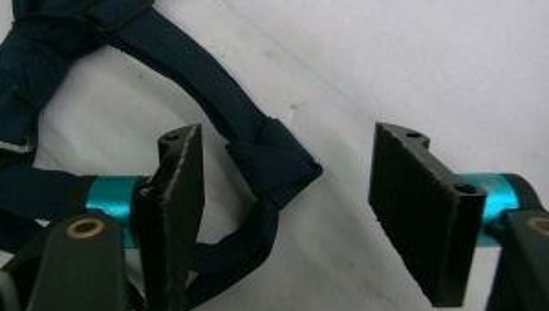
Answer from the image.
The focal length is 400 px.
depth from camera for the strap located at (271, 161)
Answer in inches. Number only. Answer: 4.1
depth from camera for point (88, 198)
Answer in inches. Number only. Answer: 2.8
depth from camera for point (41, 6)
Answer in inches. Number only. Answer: 4.3
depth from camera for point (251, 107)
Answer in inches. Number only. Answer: 4.6
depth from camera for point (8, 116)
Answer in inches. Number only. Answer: 4.1
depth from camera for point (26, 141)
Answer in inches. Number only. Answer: 4.3
